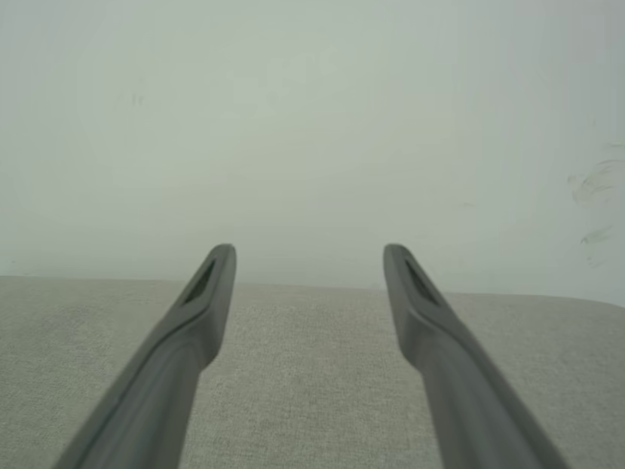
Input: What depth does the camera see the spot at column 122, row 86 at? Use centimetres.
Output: Approximately 59.8 centimetres.
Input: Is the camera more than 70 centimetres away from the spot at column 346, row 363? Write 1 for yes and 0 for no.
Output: 0
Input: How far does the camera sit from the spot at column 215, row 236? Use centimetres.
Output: Approximately 67.0 centimetres.
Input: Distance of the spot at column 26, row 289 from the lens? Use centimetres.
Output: Approximately 51.0 centimetres.
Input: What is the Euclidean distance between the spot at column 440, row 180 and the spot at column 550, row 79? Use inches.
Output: Approximately 8.1 inches.
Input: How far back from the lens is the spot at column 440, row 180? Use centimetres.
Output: Approximately 59.1 centimetres.
